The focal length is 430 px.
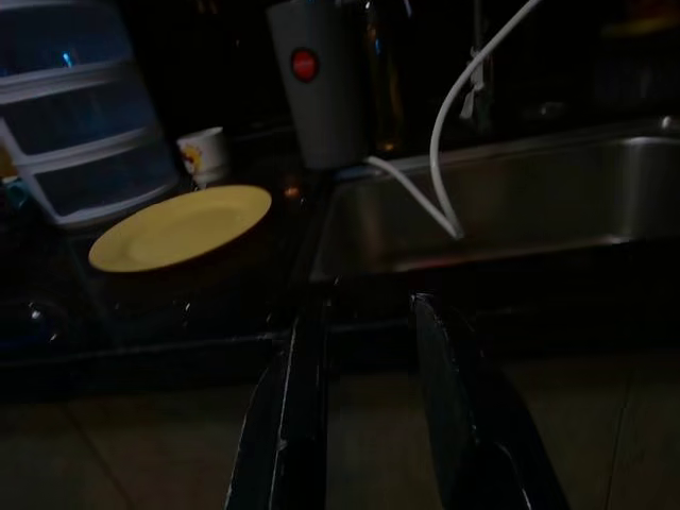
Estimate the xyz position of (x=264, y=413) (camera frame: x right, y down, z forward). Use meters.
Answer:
(-0.012, 0.028, 0.069)

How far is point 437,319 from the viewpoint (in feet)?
0.299

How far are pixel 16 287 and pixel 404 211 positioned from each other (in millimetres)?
528

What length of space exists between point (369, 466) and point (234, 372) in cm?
16.1

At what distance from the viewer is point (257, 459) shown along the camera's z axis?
61 millimetres

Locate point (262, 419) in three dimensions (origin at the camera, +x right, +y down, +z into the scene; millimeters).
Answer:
(-12, 28, 68)

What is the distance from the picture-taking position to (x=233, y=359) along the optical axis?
307 millimetres

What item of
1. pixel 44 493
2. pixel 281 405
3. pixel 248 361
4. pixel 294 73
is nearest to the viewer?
pixel 281 405

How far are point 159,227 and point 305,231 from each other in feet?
0.733

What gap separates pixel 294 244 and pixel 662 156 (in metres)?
0.531

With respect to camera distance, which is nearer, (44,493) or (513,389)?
(513,389)

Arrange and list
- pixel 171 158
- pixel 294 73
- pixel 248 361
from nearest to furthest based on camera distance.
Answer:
pixel 248 361
pixel 294 73
pixel 171 158

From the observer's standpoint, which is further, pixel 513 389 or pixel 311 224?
pixel 311 224

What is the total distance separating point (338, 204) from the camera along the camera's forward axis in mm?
655

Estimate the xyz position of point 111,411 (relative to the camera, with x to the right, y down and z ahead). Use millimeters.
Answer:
(-203, 151, 379)

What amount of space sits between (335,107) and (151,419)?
484mm

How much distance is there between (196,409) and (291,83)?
1.576 feet

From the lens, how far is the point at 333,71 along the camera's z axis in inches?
24.81

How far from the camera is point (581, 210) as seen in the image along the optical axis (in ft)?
2.203

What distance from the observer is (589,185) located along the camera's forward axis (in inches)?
25.74

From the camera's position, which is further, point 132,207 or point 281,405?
point 132,207

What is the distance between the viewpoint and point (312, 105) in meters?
0.652

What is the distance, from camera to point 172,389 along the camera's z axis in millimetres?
326
